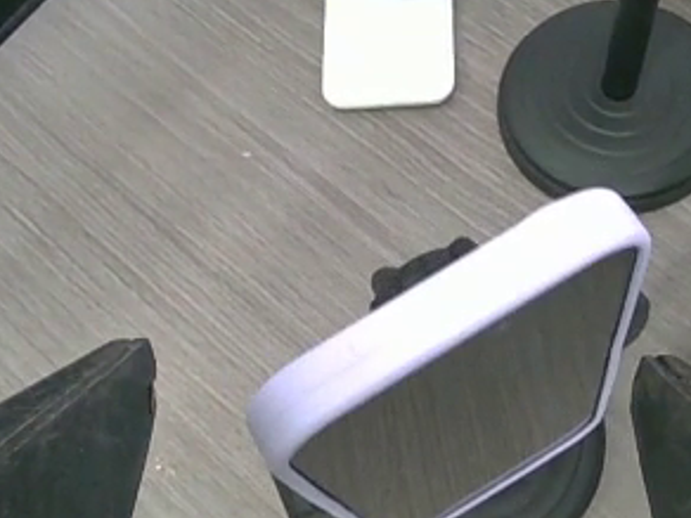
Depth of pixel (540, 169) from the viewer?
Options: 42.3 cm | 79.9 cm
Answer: 42.3 cm
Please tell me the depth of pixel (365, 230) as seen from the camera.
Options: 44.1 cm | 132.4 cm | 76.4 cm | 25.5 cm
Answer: 44.1 cm
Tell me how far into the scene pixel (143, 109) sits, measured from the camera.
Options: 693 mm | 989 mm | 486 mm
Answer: 486 mm
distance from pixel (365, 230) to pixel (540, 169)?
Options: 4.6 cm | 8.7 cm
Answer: 8.7 cm
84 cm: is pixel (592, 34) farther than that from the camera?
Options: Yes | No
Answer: No
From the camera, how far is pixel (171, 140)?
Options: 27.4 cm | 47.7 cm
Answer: 47.7 cm
